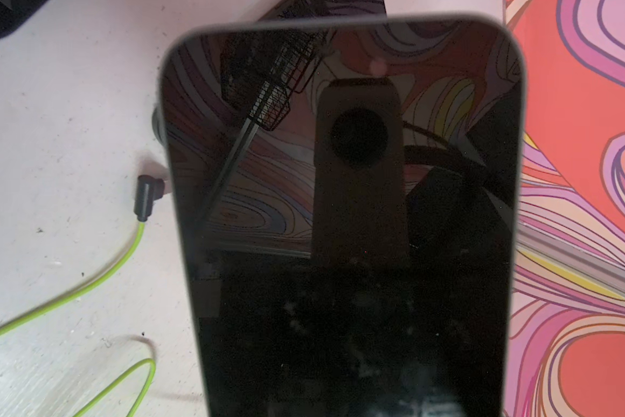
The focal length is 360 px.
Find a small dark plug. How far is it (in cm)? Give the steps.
Pixel: (150, 185)
Opposite edges: (146, 219), (152, 176)
Size in the image = √((152 − 146)² + (219 − 176)²) = 43 px
Actual size ≈ 1.9 cm
Distance from the camera = focal length × actual size / size in the image = 360 × 1.9 / 43 = 15.9 cm
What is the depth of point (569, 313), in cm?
64.6
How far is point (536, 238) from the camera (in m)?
0.70
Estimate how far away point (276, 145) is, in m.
0.07
